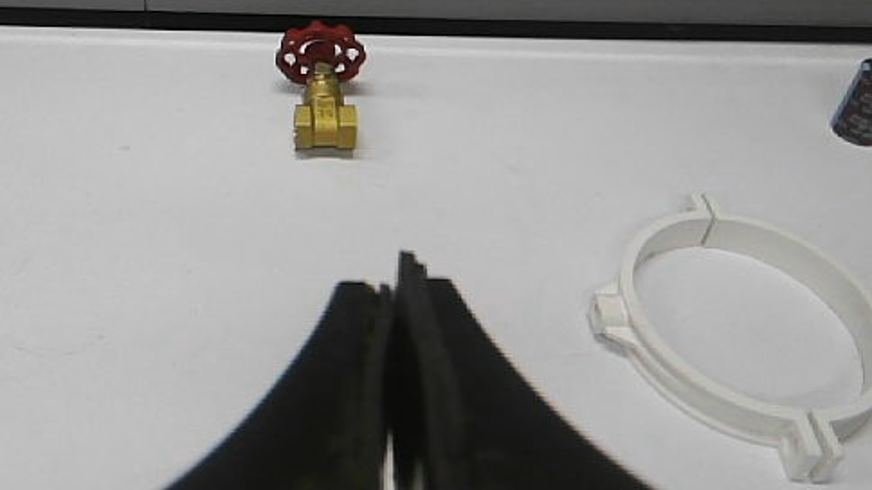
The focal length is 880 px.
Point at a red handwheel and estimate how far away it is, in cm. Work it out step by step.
Location: (314, 44)
Opposite edges: (277, 55), (363, 47)
Size in pixels = sqrt((363 - 277)**2 + (55 - 47)**2) = 86 px
Actual size ~ 5.1 cm
Distance from the camera = focal length * actual size / size in pixels = 880 * 5.1 / 86 = 52.2 cm
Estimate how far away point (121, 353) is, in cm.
37.7
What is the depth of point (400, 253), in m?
0.437
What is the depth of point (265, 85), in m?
0.534
